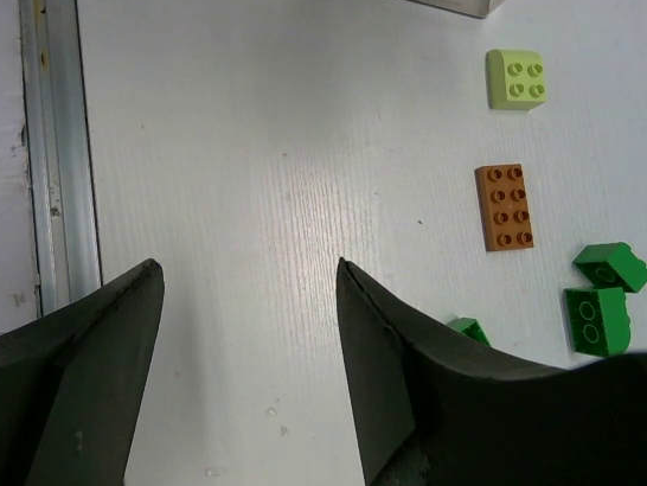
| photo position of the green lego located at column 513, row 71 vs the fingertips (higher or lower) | higher |
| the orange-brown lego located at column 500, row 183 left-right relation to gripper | right |
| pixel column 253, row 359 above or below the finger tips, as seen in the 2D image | below |
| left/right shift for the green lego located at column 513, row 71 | 186 mm to the right |
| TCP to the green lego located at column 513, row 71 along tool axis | 219 mm |
